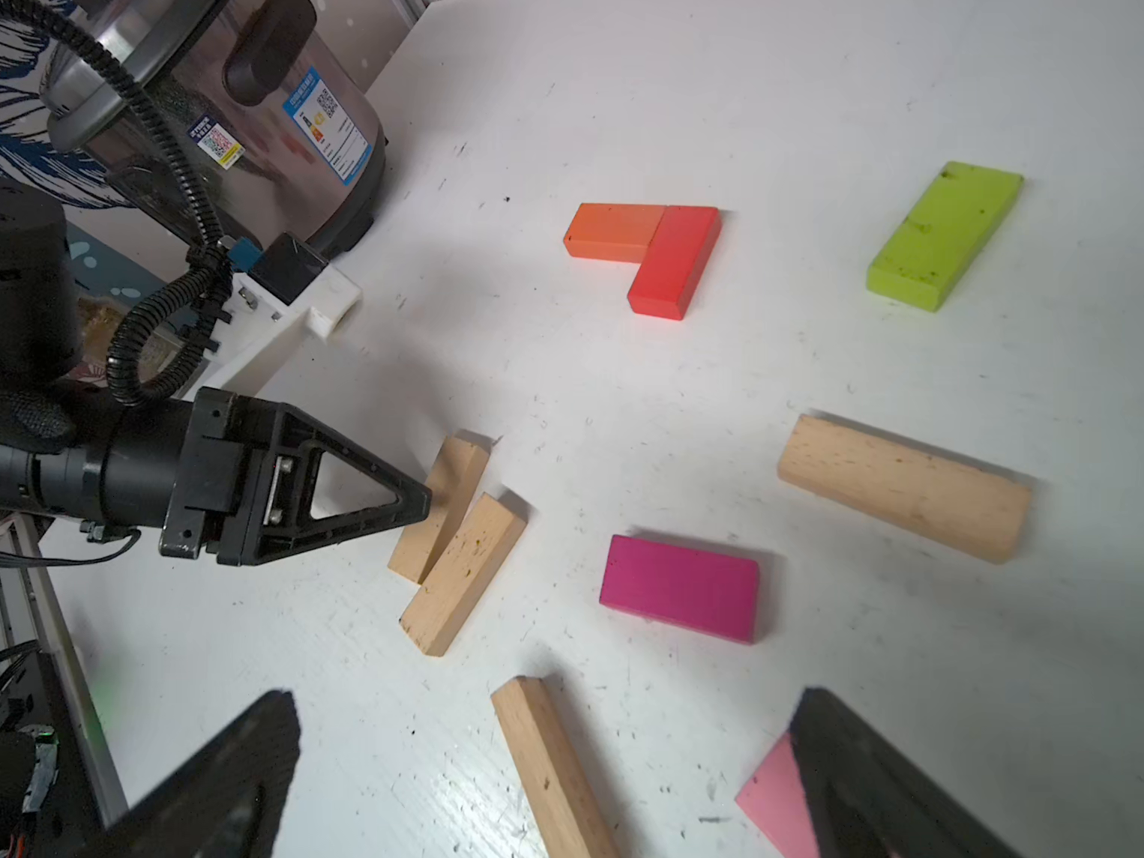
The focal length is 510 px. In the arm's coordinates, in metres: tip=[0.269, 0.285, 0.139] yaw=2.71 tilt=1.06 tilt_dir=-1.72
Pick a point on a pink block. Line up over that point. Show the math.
Pink block: at (775, 800)
Spot straight below the gripper: (694, 734)
Gap right in the picture ≈ 0.026 m
Gap up in the picture ≈ -0.018 m
Picture right, in the arm's axes = (cos(yaw), sin(yaw)) = (cos(2.71), sin(2.71)) = (-0.908, 0.418)
Picture up, in the arm's axes = (-sin(yaw), cos(yaw)) = (-0.418, -0.908)
Move = gap right * picture right + gap up * picture up = 0.026 * (-0.908, 0.418) + (-0.018) * (-0.418, -0.908) = (-0.016, 0.027) m
New position = tip + move = (0.269, 0.285) + (-0.016, 0.027) = (0.253, 0.312) m
Length of the move = sqrt((-0.016)^2 + 0.027^2) = 0.031 m
Lined up before the move (within 0.02 m)? 0.031 >= 0.02, so no
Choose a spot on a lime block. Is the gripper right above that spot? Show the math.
Lime block: at (943, 233)
Spot straight below the gripper: (694, 734)
Gap right in the picture ≈ 0.133 m
Gap up in the picture ≈ 0.172 m
Picture right, in the arm's axes = (cos(yaw), sin(yaw)) = (cos(2.71), sin(2.71)) = (-0.908, 0.418)
Picture up, in the arm's axes = (-sin(yaw), cos(yaw)) = (-0.418, -0.908)
Move = gap right * picture right + gap up * picture up = 0.133 * (-0.908, 0.418) + 0.172 * (-0.418, -0.908) = (-0.193, -0.101) m
New position = tip + move = (0.269, 0.285) + (-0.193, -0.101) = (0.076, 0.184) m
Length of the move = sqrt((-0.193)^2 + (-0.101)^2) = 0.218 m
Lined up (within 0.02 m)? 0.218 >= 0.02, so no
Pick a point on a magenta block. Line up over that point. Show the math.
Magenta block: at (678, 586)
Spot straight below the gripper: (694, 734)
Gap right in the picture ≈ 0.004 m
Gap up in the picture ≈ 0.048 m
Picture right, in the arm's axes = (cos(yaw), sin(yaw)) = (cos(2.71), sin(2.71)) = (-0.908, 0.418)
Picture up, in the arm's axes = (-sin(yaw), cos(yaw)) = (-0.418, -0.908)
Move = gap right * picture right + gap up * picture up = 0.004 * (-0.908, 0.418) + 0.048 * (-0.418, -0.908) = (-0.024, -0.042) m
New position = tip + move = (0.269, 0.285) + (-0.024, -0.042) = (0.245, 0.243) m
Length of the move = sqrt((-0.024)^2 + (-0.042)^2) = 0.048 m
Lined up before the move (within 0.02 m)? 0.048 >= 0.02, so no
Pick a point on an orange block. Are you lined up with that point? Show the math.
Orange block: at (613, 230)
Spot straight below the gripper: (694, 734)
Gap right in the picture ≈ -0.008 m
Gap up in the picture ≈ 0.243 m
Picture right, in the arm's axes = (cos(yaw), sin(yaw)) = (cos(2.71), sin(2.71)) = (-0.908, 0.418)
Picture up, in the arm's axes = (-sin(yaw), cos(yaw)) = (-0.418, -0.908)
Move = gap right * picture right + gap up * picture up = -0.008 * (-0.908, 0.418) + 0.243 * (-0.418, -0.908) = (-0.094, -0.224) m
New position = tip + move = (0.269, 0.285) + (-0.094, -0.224) = (0.175, 0.061) m
Length of the move = sqrt((-0.094)^2 + (-0.224)^2) = 0.243 m
Lined up (within 0.02 m)? 0.243 >= 0.02, so no
